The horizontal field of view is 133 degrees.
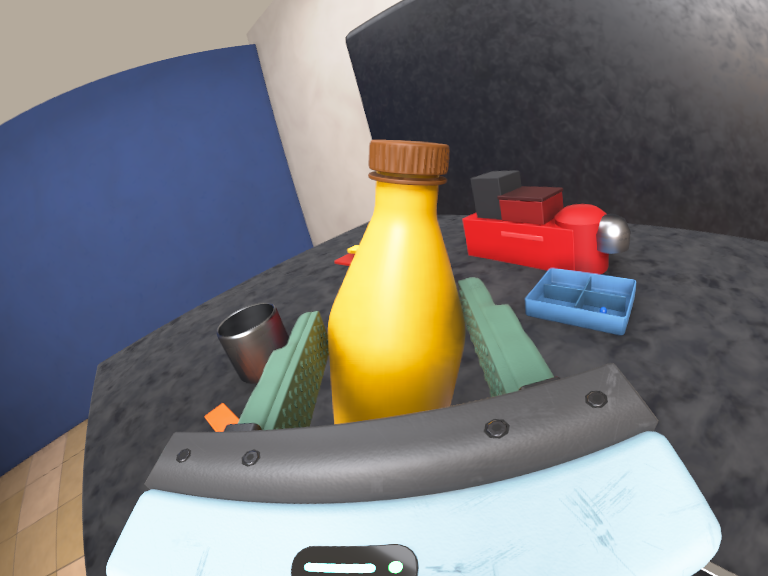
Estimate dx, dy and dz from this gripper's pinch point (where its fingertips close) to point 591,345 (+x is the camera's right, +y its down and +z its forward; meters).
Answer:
(0.270, 0.064, 0.219)

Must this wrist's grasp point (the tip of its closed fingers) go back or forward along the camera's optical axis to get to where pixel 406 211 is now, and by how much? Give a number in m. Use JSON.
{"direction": "back", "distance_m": 0.037}

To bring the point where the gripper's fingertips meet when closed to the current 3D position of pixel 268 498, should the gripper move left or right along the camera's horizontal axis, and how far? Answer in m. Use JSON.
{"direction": "left", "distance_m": 0.025}

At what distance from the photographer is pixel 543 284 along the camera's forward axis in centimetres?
51.1

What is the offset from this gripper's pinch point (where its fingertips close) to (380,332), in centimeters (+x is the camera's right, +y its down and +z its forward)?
(-0.5, 0.4, -3.1)

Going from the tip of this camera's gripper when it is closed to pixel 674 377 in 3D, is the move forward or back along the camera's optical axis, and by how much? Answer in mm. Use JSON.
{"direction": "forward", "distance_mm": 117}

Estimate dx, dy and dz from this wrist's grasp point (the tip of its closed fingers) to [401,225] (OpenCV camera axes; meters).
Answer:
(0.003, -0.035, -0.035)

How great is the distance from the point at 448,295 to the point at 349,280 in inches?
1.57

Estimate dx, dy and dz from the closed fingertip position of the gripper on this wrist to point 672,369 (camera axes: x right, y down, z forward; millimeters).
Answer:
(342, 86, 128)

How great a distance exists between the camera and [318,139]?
2285 millimetres

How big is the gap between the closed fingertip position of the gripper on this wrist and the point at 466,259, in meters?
0.617

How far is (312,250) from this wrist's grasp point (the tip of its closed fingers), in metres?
1.049

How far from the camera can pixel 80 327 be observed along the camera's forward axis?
1718 mm

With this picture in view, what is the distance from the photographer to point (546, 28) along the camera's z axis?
72.5 cm

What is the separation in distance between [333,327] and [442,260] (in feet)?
0.173

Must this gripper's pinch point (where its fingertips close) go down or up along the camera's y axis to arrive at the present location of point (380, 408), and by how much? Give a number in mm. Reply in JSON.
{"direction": "down", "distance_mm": 39}

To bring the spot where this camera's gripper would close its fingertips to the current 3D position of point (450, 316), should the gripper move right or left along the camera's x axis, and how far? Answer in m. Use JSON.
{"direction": "right", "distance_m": 0.023}

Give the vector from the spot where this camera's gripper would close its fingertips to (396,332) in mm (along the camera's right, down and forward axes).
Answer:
(1, 4, -32)

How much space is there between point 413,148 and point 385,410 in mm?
103

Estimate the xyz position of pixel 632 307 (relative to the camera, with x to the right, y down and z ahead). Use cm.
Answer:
(38.3, 3.0, 40.7)
